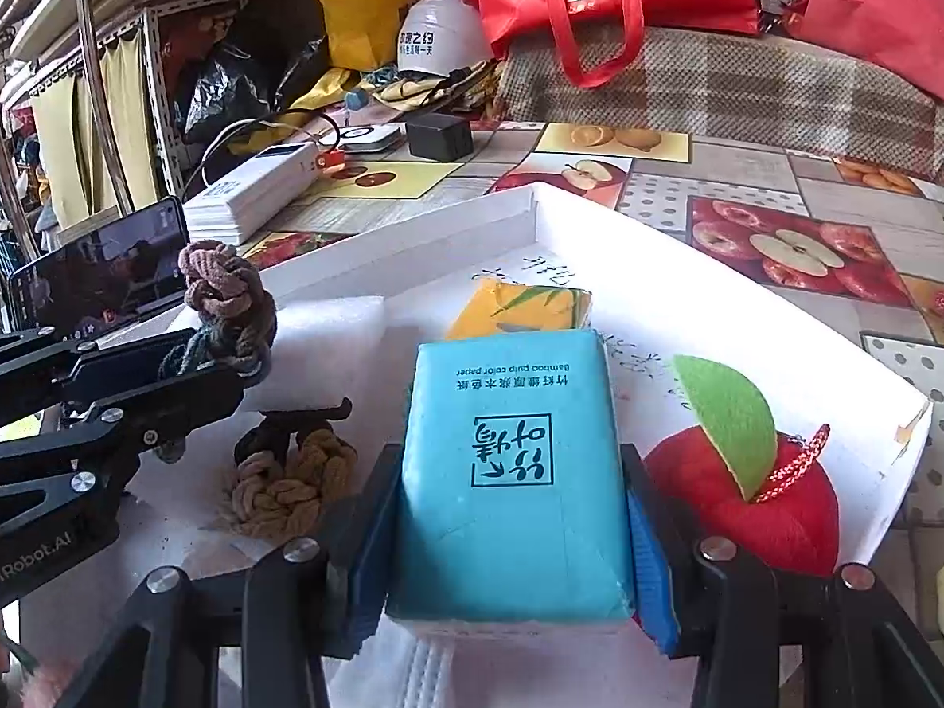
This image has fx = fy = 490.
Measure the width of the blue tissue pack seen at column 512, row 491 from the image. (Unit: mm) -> 47 mm or so.
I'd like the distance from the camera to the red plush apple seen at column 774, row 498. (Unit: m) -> 0.11 m, roughly.
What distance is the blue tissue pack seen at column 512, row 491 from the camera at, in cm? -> I'd estimate 10 cm.
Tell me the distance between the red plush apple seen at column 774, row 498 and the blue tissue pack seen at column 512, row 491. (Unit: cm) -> That's roughly 7 cm.
